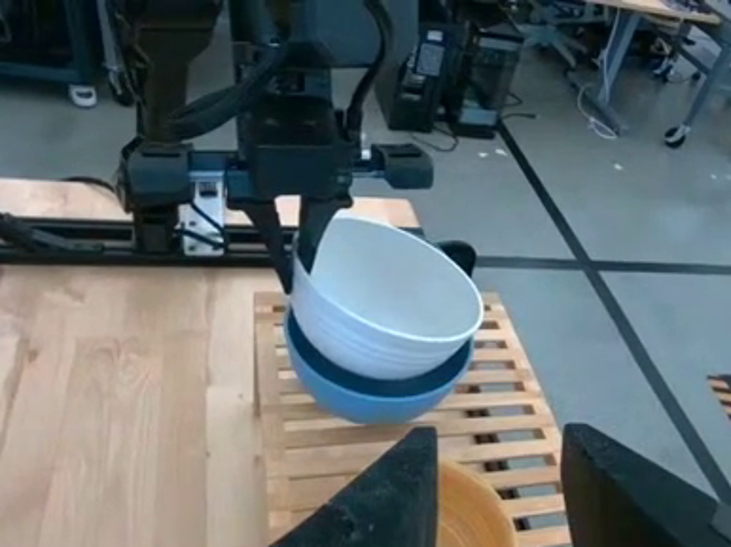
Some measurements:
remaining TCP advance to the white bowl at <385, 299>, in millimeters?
About 392 mm.
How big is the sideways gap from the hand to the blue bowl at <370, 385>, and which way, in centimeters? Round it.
6 cm left, approximately.
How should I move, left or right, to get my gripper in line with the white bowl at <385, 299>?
Hmm, left.
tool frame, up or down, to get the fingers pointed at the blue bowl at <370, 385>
The gripper should go down.
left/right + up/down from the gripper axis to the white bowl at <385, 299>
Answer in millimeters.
Shift 54 mm left and 88 mm down.
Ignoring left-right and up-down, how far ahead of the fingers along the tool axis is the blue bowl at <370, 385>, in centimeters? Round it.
Approximately 30 cm.
